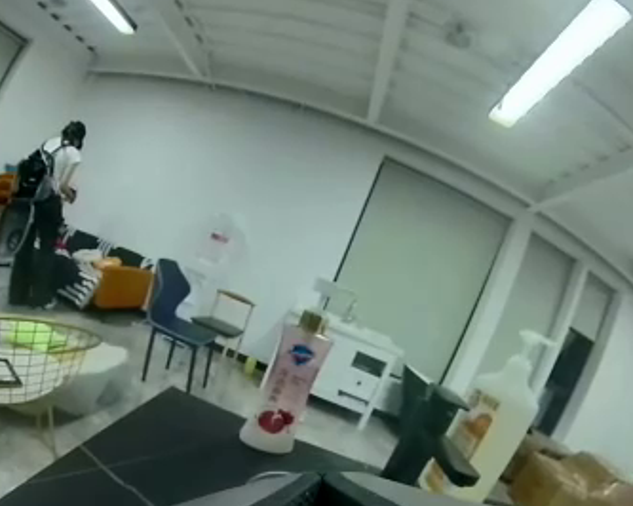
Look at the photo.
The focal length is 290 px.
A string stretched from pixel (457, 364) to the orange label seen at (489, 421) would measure 2.94 metres.
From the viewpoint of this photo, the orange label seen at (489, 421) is 0.31 metres away.
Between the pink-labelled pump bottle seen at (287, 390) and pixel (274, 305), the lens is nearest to the pink-labelled pump bottle seen at (287, 390).
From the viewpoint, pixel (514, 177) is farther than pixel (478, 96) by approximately 0.60 metres.
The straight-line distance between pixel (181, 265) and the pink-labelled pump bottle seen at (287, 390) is 2.94 metres.
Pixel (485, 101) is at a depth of 2.20 metres.
